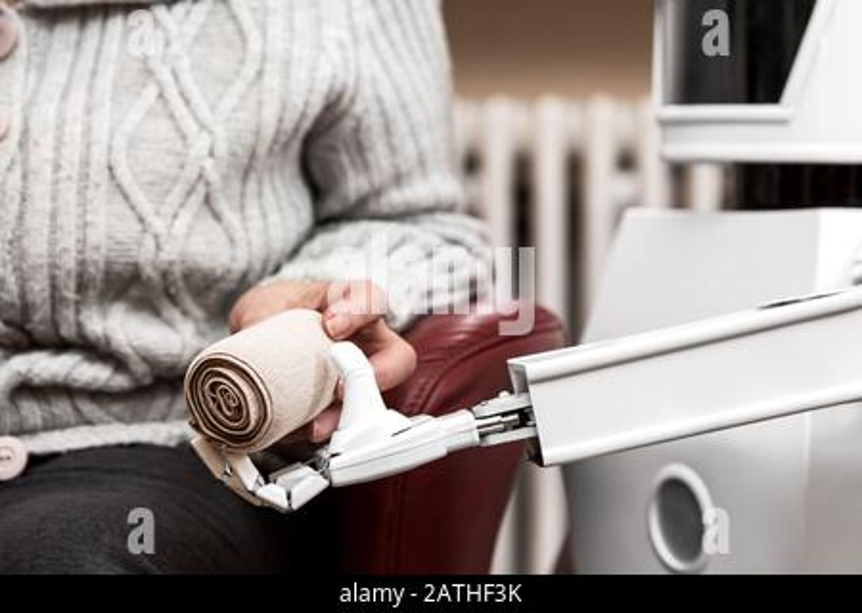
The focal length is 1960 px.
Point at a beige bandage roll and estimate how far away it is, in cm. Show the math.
Pixel: (263, 382)
Endpoints: (192, 426), (328, 340)
Span in the image = √((328 - 192)² + (426 - 340)²) = 161 px
Actual span ≈ 9.0 cm
Depth = focal length × actual span / span in the image = 1960 × 9.0 / 161 = 109.6 cm
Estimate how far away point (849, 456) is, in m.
1.266
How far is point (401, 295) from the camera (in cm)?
133.2
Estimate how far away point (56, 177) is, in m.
1.320
